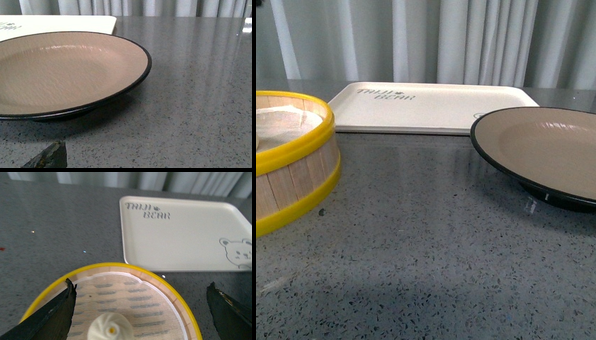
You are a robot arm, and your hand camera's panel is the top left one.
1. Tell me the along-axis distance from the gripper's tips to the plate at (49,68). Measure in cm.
About 22.0 centimetres.
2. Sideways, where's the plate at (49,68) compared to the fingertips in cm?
Left 12.9 centimetres.
